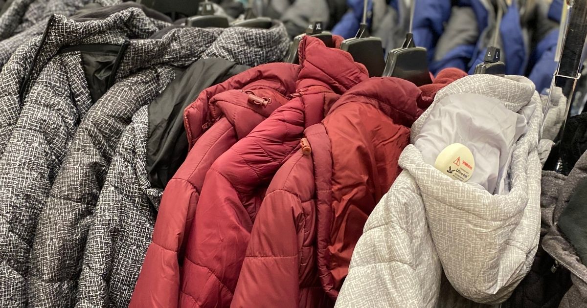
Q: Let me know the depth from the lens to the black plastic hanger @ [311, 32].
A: 49.7 inches
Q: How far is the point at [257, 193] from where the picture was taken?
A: 41.6 inches
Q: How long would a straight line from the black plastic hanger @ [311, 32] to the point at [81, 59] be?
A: 16.0 inches
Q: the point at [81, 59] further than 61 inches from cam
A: no
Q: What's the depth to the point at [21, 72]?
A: 46.3 inches
